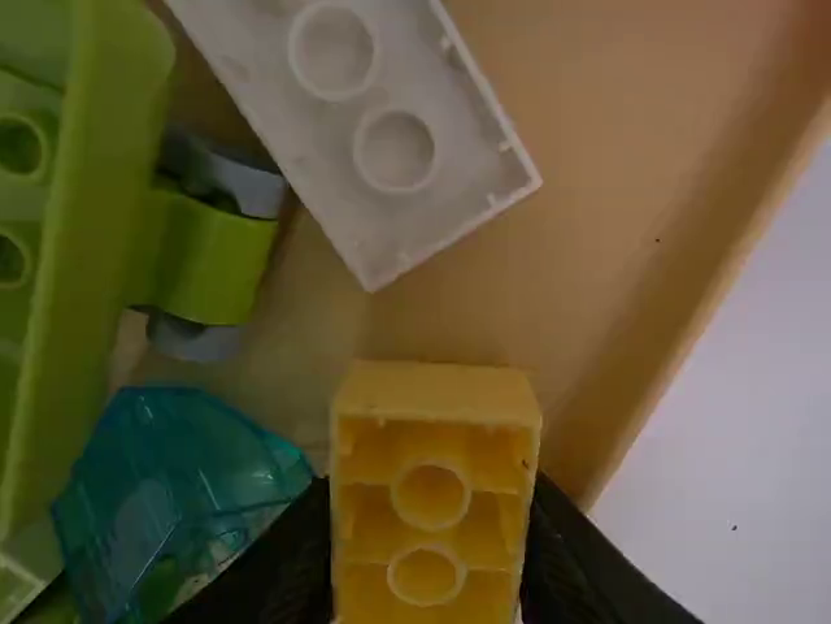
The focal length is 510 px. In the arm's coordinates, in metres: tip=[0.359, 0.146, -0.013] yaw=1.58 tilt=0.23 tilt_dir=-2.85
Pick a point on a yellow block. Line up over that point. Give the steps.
Yellow block: pixel (436, 455)
Spot straight below the gripper: (429, 501)
Gap right in the image: about 0.002 m
Gap up in the image: about 0.017 m
Image right, in the arm's axes = (cos(yaw), sin(yaw)) = (cos(1.58), sin(1.58)) = (-0.009, 1.000)
Image up, in the arm's axes = (-sin(yaw), cos(yaw)) = (-1.000, -0.009)
Move = gap right * image right + gap up * image up = 0.002 * (-0.009, 1.000) + 0.017 * (-1.000, -0.009) = (-0.017, 0.002) m
Goal = tip + move = (0.359, 0.146) + (-0.017, 0.002) = (0.342, 0.148) m
Distance to move = sqrt((-0.017)^2 + 0.002^2) = 0.017 m
Already lined up (within 0.02 m)? 0.017 < 0.02, so yes
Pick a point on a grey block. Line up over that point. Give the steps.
Grey block: pixel (351, 124)
Spot straight below the gripper: (429, 501)
Gap right in the image: about -0.011 m
Gap up in the image: about 0.065 m
Image right, in the arm's axes = (cos(yaw), sin(yaw)) = (cos(1.58), sin(1.58)) = (-0.009, 1.000)
Image up, in the arm's axes = (-sin(yaw), cos(yaw)) = (-1.000, -0.009)
Move = gap right * image right + gap up * image up = -0.011 * (-0.009, 1.000) + 0.065 * (-1.000, -0.009) = (-0.065, -0.012) m
Goal = tip + move = (0.359, 0.146) + (-0.065, -0.012) = (0.294, 0.134) m
Distance to move = sqrt((-0.065)^2 + (-0.012)^2) = 0.066 m
Already lined up (within 0.02 m)? 0.066 >= 0.02, so no
